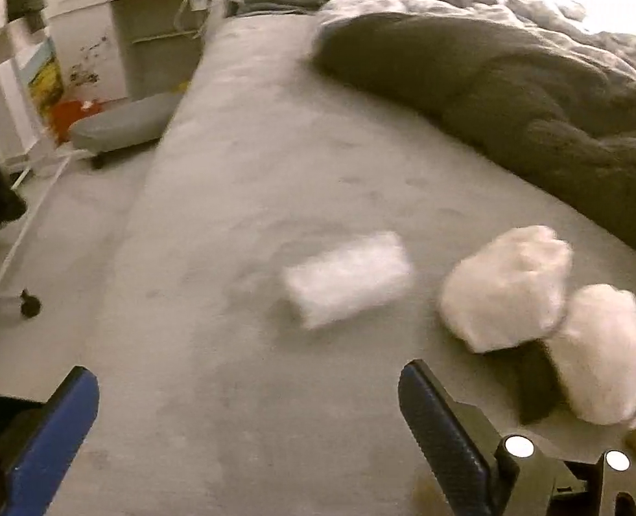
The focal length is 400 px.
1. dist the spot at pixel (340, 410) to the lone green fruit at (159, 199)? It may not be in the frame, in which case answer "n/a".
n/a
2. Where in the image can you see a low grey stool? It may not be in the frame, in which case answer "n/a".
(126, 125)
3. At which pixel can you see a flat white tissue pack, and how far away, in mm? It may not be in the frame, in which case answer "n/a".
(346, 285), 186 mm
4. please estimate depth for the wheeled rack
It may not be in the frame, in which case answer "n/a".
692 mm from the camera.
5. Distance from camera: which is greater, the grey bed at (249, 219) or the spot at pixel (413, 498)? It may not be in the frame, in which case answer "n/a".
The grey bed at (249, 219) is further.
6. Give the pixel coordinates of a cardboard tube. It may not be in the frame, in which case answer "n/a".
n/a
